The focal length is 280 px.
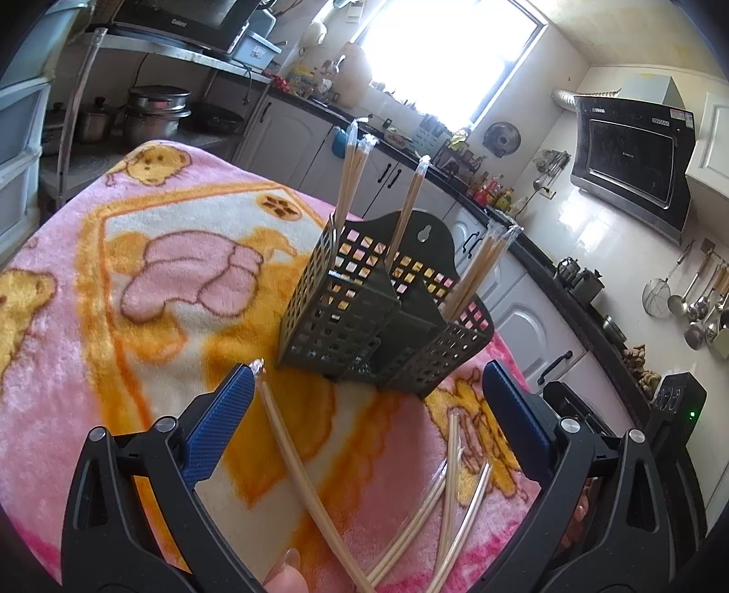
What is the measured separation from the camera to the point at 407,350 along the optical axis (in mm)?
245

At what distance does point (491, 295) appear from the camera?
3.211ft

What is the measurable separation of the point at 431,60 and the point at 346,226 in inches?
86.58

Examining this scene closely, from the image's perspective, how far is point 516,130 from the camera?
1683mm

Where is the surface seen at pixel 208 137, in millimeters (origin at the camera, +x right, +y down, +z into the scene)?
(-695, -689, 981)

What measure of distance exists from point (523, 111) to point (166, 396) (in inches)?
99.34

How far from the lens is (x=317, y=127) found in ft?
4.248

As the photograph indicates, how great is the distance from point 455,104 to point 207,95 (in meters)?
1.738

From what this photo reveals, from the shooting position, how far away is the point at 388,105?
5.556ft

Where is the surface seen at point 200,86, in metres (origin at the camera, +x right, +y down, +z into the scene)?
(-0.882, -1.106, 1.023)

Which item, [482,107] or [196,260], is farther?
[482,107]

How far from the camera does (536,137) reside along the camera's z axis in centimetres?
170.8

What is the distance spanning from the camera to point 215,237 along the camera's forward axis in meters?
0.312

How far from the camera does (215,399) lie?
81mm

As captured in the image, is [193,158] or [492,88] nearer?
[193,158]

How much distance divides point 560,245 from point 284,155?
5.428ft

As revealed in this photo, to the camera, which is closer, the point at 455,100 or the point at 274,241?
the point at 274,241

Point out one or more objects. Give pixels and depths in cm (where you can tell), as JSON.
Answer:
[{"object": "pink bear blanket", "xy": [114, 292]}, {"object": "dark green perforated utensil holder", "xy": [383, 319], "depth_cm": 21.4}]
